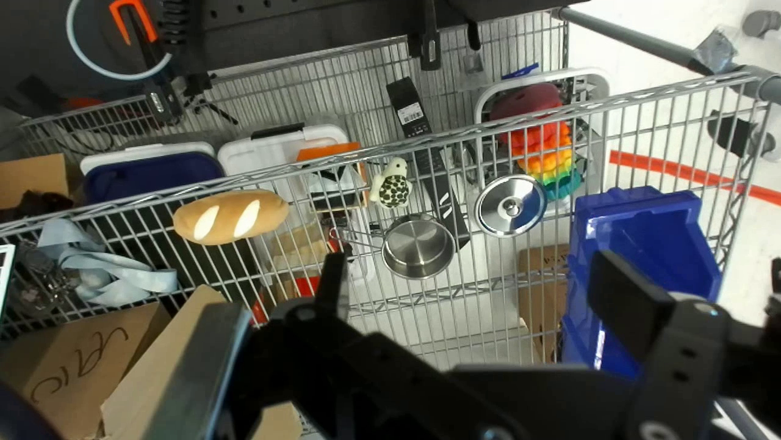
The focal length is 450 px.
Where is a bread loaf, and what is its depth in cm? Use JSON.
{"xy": [232, 216], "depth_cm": 52.8}
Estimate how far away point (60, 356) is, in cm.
63.1
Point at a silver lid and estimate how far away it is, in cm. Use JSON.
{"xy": [511, 203], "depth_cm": 61.6}
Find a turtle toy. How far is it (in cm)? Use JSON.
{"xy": [392, 187], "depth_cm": 54.8}
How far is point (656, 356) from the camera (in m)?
0.092
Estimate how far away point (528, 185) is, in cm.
59.9
